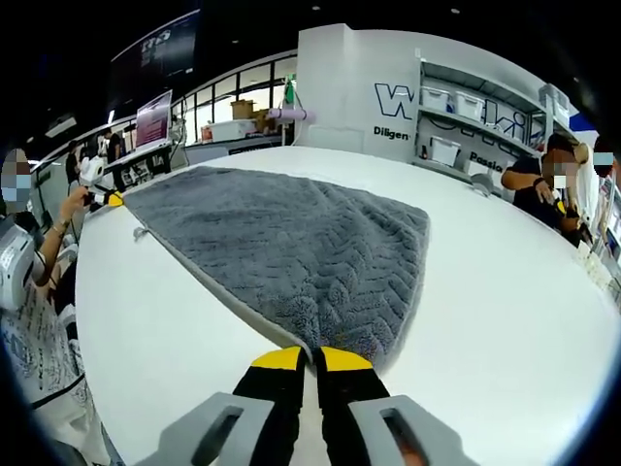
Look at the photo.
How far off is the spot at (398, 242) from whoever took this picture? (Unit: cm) 22.0 cm.
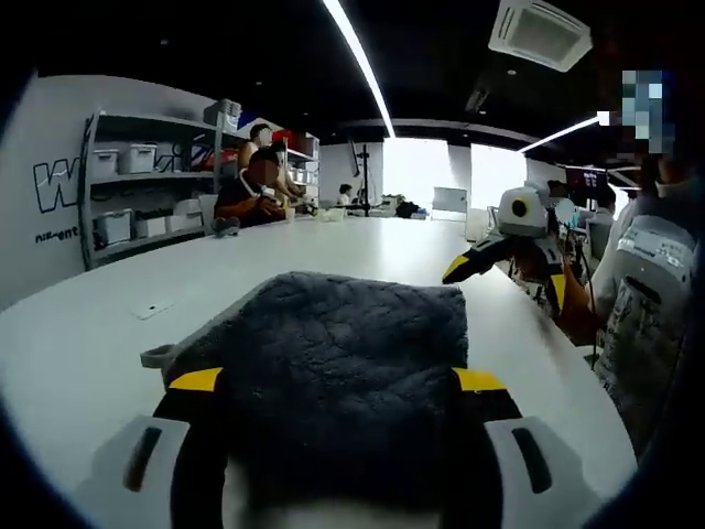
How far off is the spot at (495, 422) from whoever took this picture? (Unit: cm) 5.5 cm.
